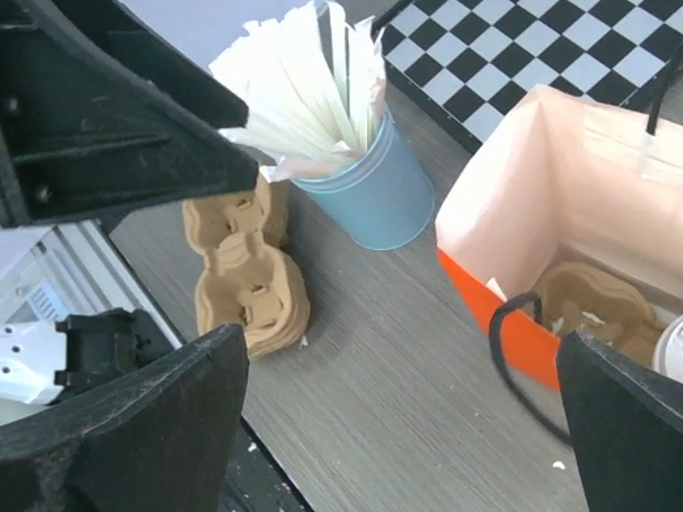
How long would a straight line from the point at (298, 139) to the point at (341, 393) be? (in metres) Round it. Format: JSON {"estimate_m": 0.25}
The point at (390, 15) — depth? (in metres) Round it. Format: JSON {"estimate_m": 0.70}
The point at (41, 166) is less than 0.5 m from camera, true? Format: JSON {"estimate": true}
Depth reading at the point at (340, 447)? (in metres) Round it. Format: JSON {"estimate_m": 0.55}
For my depth test, please say which of the point at (666, 201) and the point at (57, 465) is the farther object. Format: JSON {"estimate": "point at (666, 201)"}
